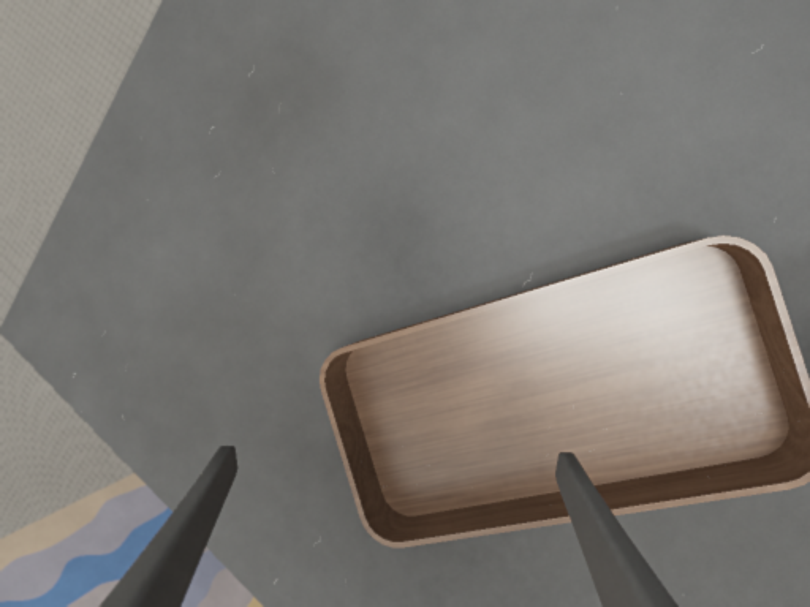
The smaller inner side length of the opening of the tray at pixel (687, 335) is 0.089 m.
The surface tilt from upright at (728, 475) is 0°.
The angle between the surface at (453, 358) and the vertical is 90°.
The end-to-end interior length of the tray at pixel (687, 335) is 0.178 m.
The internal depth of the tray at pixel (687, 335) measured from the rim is 0.024 m.
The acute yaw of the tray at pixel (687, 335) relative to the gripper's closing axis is 19°.
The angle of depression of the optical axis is 72°.
